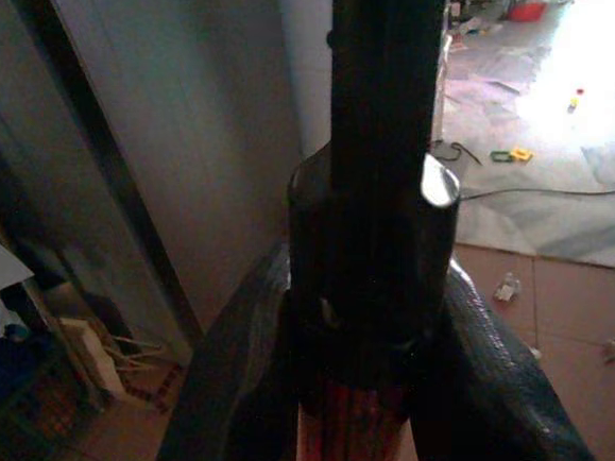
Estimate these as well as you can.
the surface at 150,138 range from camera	0.65 metres.
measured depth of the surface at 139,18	0.61 metres.
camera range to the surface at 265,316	0.07 metres.
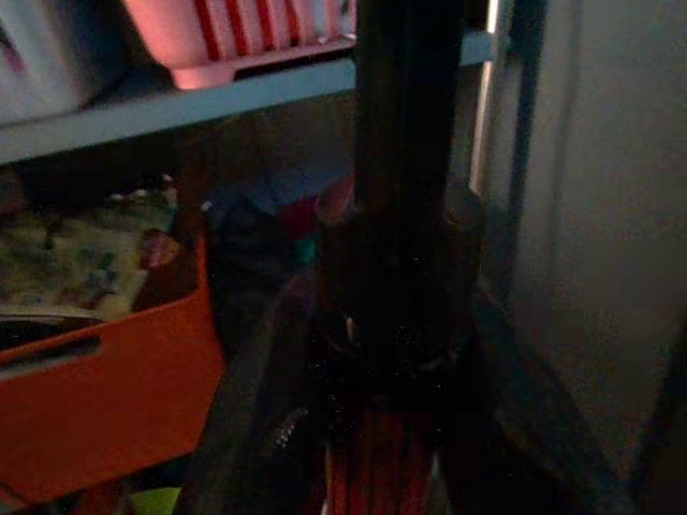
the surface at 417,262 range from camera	0.06 metres.
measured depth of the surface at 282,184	0.73 metres.
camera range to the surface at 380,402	0.07 metres.
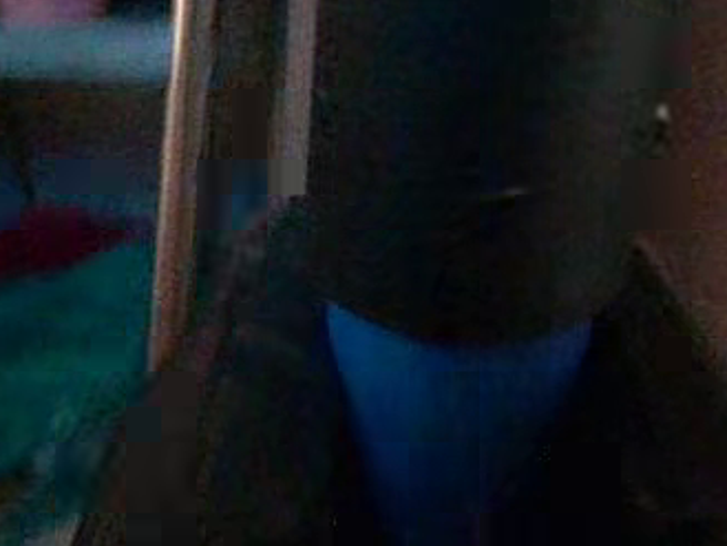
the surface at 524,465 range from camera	0.07 metres.
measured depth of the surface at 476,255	0.06 metres.
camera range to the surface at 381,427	0.07 metres.
